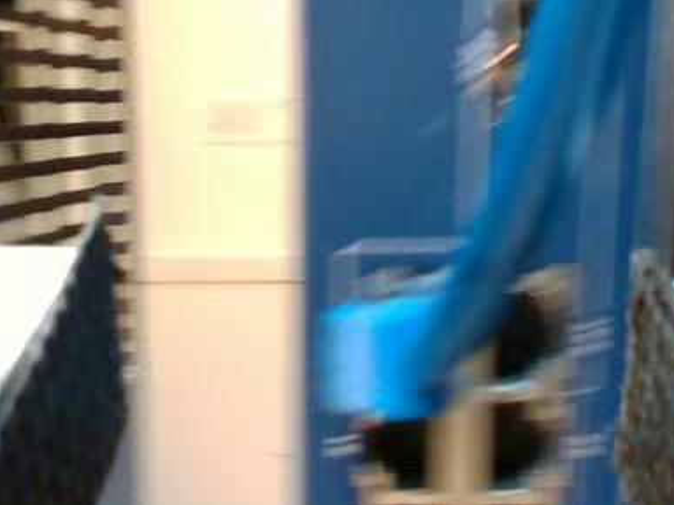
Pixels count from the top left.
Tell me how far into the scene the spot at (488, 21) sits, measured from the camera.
13.7 cm
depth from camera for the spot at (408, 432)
15.0 cm
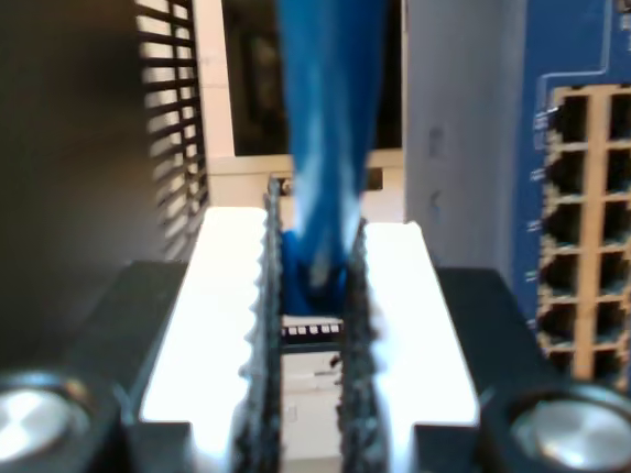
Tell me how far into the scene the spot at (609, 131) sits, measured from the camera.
19.0 cm
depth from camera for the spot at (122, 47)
35.3 cm
